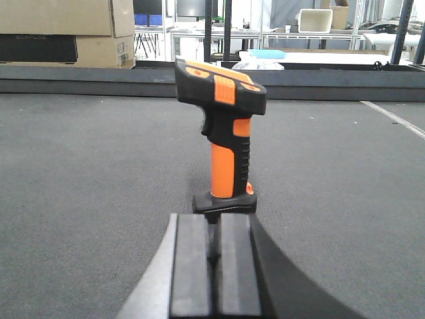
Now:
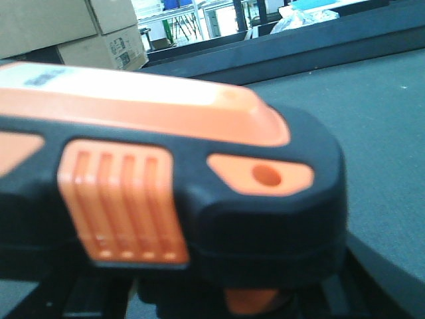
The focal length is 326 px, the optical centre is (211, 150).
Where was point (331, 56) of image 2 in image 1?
[274, 93]
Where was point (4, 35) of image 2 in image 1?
[34, 17]
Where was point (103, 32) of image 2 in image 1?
[116, 35]
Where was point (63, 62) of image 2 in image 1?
[76, 49]
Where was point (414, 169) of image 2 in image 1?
[305, 151]
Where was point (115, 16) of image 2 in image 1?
[123, 26]
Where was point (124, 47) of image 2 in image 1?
[124, 50]
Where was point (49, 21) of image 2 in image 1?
[76, 16]
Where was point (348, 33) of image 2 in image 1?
[287, 80]
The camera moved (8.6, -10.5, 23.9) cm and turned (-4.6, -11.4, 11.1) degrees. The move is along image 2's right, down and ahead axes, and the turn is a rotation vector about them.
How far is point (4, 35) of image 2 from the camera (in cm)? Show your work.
Same point in image 1: (34, 17)
Lens distortion: small
With the camera's turn undone = (34, 17) rotated by (4.6, 11.4, -11.1) degrees = (84, 28)
Disparity in x = 84 - 4 = 80 px
Pixels from centre = 84 - 211 = -127 px
Depth = (focal length * move right - pixels from centre * move ahead) / disparity = (326 * 8.6 - (-127) * 23.9) / 80 = (2803.6 - (-3035.3)) / 80 = 5838.9 / 80 = 73.0 cm
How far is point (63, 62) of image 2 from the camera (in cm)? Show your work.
Same point in image 1: (76, 49)
Lens distortion: small
With the camera's turn undone = (76, 49) rotated by (4.6, 11.4, -11.1) degrees = (126, 48)
Disparity in x = 126 - 63 = 63 px
Pixels from centre = 126 - 211 = -85 px
Depth = (focal length * move right - pixels from centre * move ahead) / disparity = (326 * 8.6 - (-85) * 23.9) / 63 = (2803.6 - (-2031.5)) / 63 = 4835.1 / 63 = 76.7 cm
